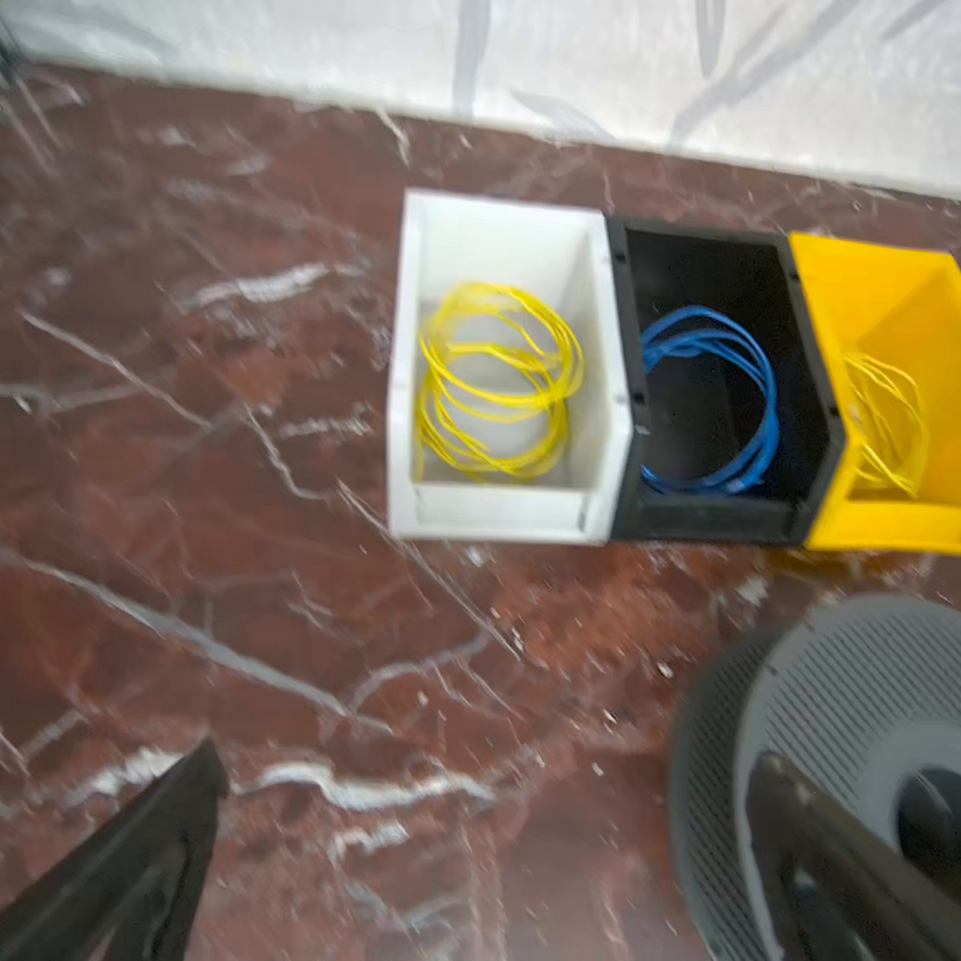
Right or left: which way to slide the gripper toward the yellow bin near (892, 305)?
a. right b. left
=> a
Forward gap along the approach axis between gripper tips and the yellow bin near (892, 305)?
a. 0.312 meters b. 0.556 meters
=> a
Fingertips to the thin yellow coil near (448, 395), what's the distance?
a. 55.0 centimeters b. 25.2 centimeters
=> b
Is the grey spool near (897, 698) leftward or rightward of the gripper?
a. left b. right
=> b
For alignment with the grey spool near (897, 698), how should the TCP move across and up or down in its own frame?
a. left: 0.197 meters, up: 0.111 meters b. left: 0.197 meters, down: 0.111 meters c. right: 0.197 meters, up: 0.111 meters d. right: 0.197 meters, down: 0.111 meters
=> d
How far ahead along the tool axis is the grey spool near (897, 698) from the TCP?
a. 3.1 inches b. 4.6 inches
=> b
